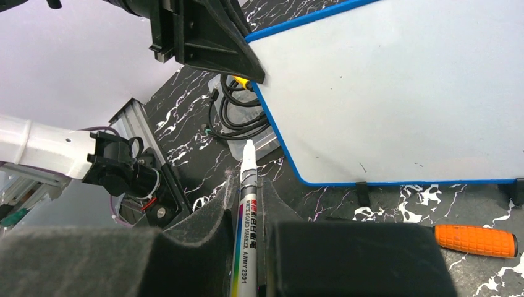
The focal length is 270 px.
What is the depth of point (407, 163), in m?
0.287
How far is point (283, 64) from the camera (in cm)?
24.5
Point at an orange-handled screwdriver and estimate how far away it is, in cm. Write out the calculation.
Pixel: (479, 241)
Edges: (471, 253), (474, 226)
Apparent span = √((474 - 471)² + (253 - 226)²) = 27 px
True span ≈ 2.6 cm
Distance = focal length · true span / apparent span = 270 · 2.6 / 27 = 26.0 cm
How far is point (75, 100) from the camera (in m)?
0.653
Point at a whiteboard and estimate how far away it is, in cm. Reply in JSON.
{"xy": [390, 92], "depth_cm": 23.3}
